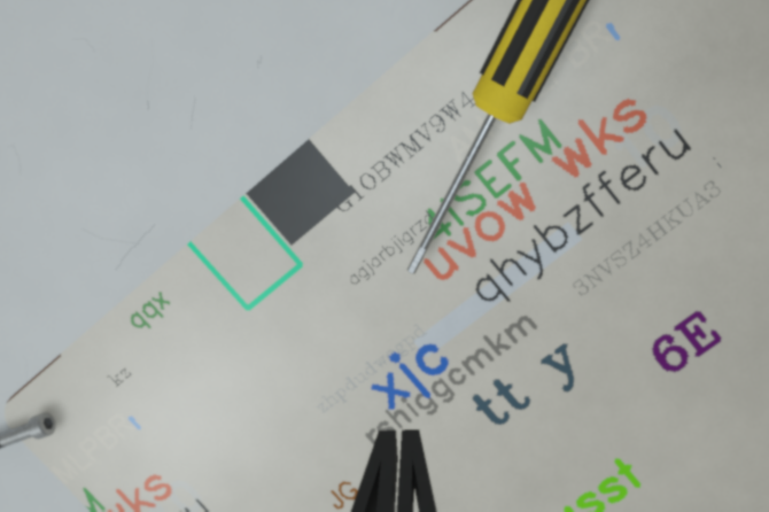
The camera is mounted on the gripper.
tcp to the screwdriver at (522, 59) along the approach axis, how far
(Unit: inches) 5.0in.
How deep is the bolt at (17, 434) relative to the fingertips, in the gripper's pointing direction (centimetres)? 12.1cm.
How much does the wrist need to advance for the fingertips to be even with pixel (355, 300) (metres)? 0.130m.
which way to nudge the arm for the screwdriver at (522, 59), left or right Right.
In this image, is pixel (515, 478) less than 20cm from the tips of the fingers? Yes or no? Yes.
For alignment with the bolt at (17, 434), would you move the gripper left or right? Left.
